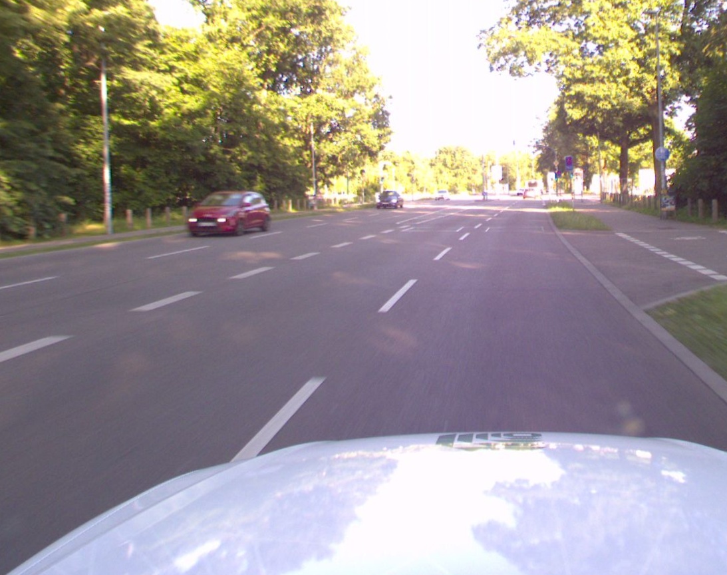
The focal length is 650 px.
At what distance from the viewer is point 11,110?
2517cm

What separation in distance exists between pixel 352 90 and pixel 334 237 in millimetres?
35554

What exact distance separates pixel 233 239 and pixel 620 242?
11.8 metres

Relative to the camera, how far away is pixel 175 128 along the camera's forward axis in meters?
40.5

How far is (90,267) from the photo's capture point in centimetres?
1421

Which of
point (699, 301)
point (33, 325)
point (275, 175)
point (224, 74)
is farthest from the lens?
point (275, 175)

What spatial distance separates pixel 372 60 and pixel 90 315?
175 feet

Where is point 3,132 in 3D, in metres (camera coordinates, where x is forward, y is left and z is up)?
(22.13, 10.99, 4.96)

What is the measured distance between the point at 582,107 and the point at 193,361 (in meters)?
36.8

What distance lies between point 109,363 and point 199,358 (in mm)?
770

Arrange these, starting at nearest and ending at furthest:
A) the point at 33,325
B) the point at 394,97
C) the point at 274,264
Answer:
the point at 33,325
the point at 274,264
the point at 394,97

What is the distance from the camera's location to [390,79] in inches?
2223

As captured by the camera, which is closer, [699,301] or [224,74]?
[699,301]

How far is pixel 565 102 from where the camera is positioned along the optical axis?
38883 mm

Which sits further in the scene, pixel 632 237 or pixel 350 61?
pixel 350 61

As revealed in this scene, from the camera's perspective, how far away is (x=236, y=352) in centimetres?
662

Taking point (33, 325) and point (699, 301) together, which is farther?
point (33, 325)

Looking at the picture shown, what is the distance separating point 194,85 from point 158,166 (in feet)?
17.1

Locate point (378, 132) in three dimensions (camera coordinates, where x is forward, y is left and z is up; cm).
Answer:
(5574, -156, 1339)

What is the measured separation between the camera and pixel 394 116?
60.2 meters

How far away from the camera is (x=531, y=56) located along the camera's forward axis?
34156mm

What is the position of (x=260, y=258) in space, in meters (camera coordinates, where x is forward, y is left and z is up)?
(15.08, 2.15, 0.72)

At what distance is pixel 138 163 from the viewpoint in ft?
119
